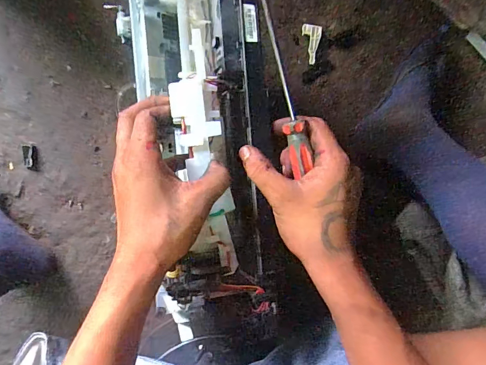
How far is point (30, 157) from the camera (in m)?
0.608
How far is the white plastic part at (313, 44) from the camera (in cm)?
68.8
